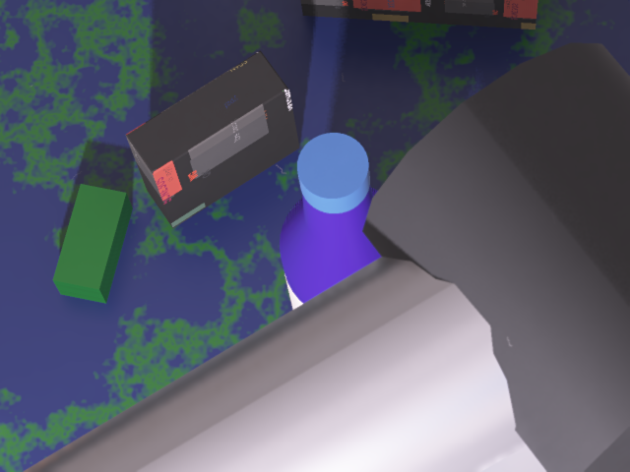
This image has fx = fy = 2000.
Is the separation between the spot at pixel (221, 225) and the camera under 46 cm?
Answer: No.
please estimate depth for the box at (216, 139)
Answer: 101.8 cm.
nearer the camera? the spot at pixel (373, 319) or the spot at pixel (49, 252)
Answer: The spot at pixel (373, 319).
From the camera's point of view, is the block at (93, 243) more than 200 cm away?
Answer: No.
What's the camera depth reading for the spot at pixel (543, 218)?
Answer: 56.7 cm.
